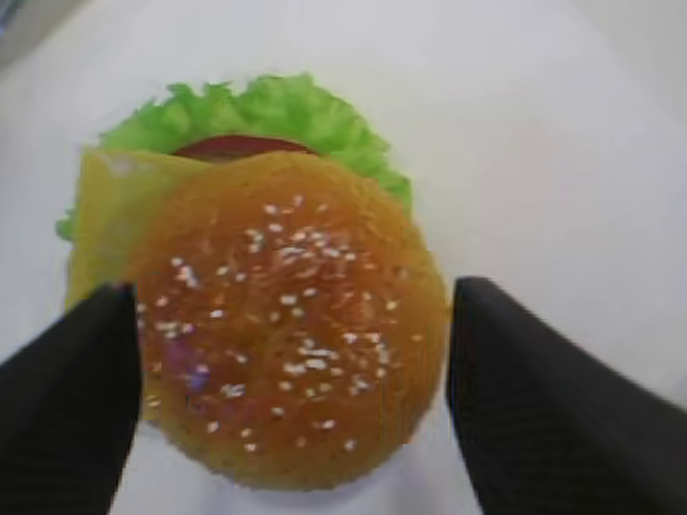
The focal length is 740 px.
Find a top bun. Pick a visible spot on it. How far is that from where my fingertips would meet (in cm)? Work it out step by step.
Where the fingertips would meet: pixel (290, 362), depth ≈ 12.1 cm
Top bun: pixel (293, 308), depth ≈ 17.8 cm
Ahead = object depth − fingertip depth = 17.8 − 12.1 = 5.7 cm
Right of the fingertips ≈ 0.1 cm
Down from the fingertips ≈ 0.0 cm
Straight-line distance = √(ahead² + right² + down²) = √(5.7² + 0.1² + 0.0²) = 5.7 cm
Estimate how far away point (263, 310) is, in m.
0.179
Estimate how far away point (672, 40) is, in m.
0.231
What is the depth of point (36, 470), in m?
0.077
